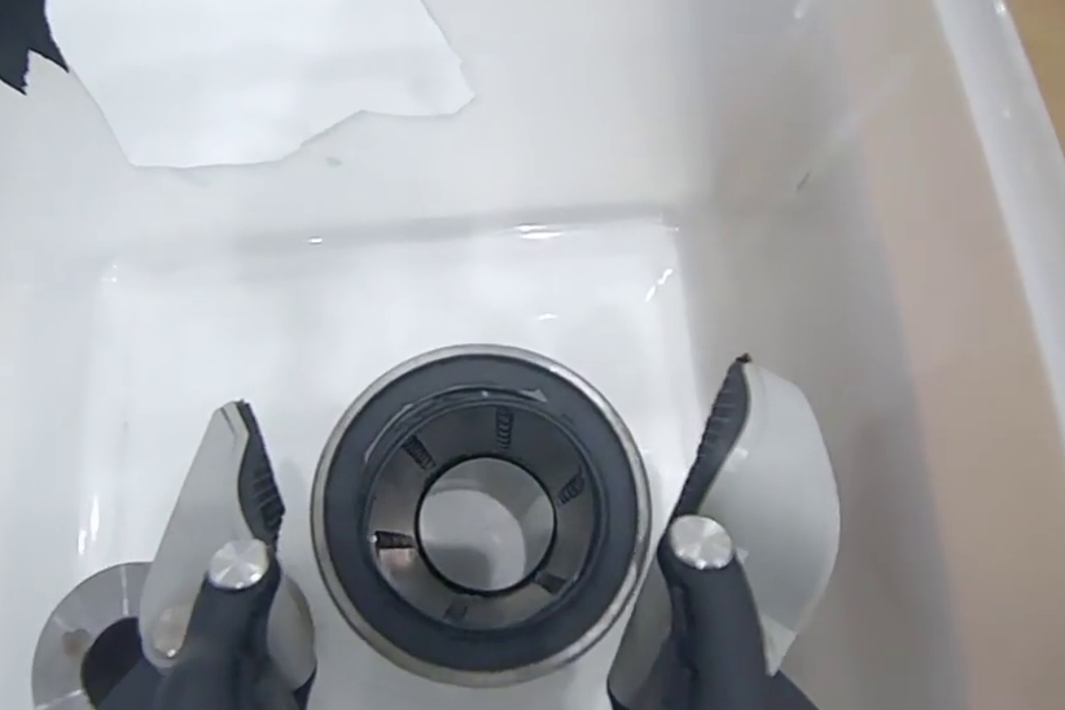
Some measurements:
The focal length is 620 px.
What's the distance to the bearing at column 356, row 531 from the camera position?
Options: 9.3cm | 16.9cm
9.3cm
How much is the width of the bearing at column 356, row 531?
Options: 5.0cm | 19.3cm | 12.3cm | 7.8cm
5.0cm
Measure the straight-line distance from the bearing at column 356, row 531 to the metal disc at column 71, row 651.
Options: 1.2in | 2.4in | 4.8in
2.4in
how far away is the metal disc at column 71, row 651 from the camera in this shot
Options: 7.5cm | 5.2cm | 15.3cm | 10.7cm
10.7cm
